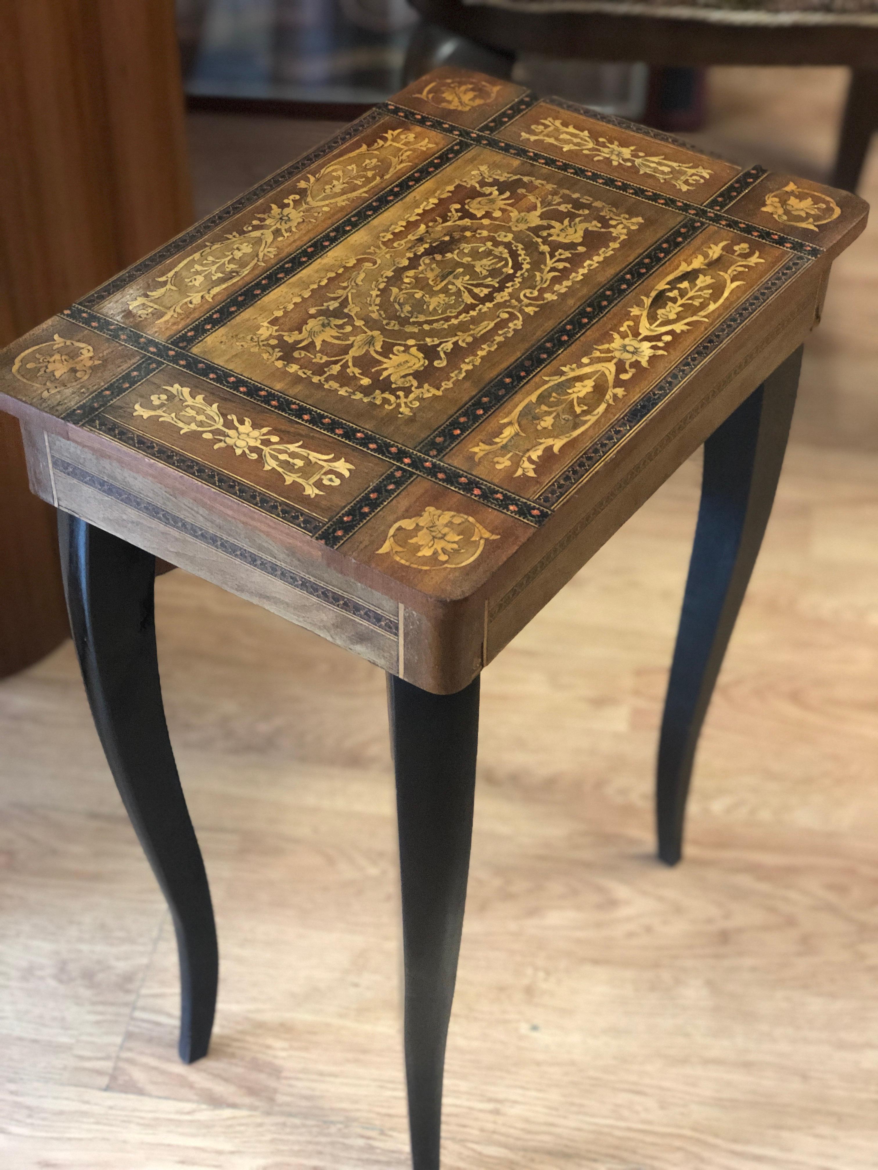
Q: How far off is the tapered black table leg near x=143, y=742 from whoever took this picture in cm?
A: Around 115.7 cm
